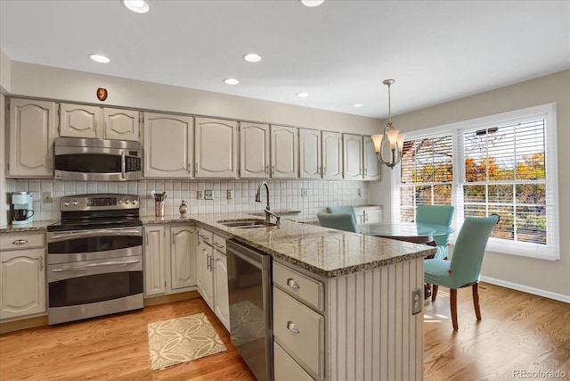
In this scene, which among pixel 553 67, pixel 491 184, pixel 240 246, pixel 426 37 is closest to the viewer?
pixel 240 246

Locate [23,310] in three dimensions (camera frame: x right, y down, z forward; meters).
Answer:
(-2.31, 1.05, 2.57)

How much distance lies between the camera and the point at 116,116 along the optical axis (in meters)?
3.13

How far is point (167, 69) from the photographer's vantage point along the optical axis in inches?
116

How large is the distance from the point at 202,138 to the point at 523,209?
3918mm

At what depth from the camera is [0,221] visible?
2627mm

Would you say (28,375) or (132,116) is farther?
(132,116)

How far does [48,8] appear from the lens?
6.46 feet

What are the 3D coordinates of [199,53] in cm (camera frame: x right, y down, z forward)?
(-78, -124, 263)

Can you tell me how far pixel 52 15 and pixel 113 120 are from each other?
3.89 ft

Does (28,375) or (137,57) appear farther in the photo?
(137,57)

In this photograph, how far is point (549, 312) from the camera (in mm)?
2773

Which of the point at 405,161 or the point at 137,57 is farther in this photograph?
the point at 405,161

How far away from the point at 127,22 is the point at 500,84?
12.9 feet

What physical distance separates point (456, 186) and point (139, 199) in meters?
4.15

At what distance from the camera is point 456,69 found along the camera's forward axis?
2.99 m

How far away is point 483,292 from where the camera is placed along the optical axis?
11.1ft

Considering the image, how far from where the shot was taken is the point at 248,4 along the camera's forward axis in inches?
76.5

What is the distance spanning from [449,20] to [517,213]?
260 centimetres

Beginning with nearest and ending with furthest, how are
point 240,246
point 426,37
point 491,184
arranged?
1. point 240,246
2. point 426,37
3. point 491,184

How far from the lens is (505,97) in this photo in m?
3.52

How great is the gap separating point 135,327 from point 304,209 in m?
2.75

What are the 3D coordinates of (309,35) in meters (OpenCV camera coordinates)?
(0.20, -1.24, 2.33)
